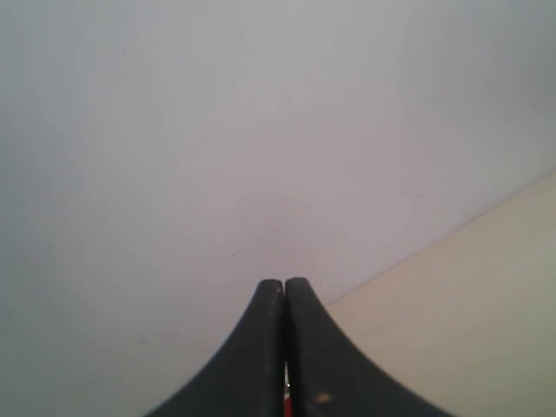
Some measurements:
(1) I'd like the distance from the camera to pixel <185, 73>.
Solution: about 56.6 centimeters
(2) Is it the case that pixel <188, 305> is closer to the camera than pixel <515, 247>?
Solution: nope
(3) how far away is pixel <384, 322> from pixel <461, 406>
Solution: about 18.3 centimeters
